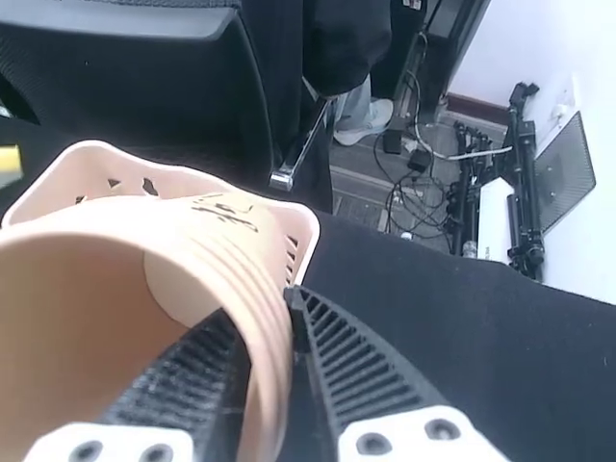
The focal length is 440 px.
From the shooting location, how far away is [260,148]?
0.49m

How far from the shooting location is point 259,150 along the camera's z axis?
0.49m

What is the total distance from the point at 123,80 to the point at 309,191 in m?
0.32

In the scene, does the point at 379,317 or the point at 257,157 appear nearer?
the point at 379,317

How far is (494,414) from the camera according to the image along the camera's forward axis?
349 mm

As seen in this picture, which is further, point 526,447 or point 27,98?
point 27,98

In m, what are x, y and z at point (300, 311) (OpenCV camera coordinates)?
(0.000, 0.024, 0.119)

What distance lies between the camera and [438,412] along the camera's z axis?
0.265ft

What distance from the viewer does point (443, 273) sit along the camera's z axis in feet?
1.35

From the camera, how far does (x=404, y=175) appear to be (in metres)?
1.02

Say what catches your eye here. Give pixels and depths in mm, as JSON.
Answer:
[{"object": "cup", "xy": [126, 326], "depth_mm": 163}]

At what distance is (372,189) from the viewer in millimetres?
998

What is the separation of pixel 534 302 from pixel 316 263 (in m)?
0.21

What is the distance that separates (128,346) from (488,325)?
0.33m

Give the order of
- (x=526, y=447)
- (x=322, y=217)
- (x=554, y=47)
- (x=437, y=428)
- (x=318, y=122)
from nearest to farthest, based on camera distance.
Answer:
(x=437, y=428), (x=526, y=447), (x=322, y=217), (x=318, y=122), (x=554, y=47)

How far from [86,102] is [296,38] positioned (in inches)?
8.81

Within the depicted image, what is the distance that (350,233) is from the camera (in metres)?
0.42

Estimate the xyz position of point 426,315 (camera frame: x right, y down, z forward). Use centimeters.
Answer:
(11.0, 8.0, 38.6)
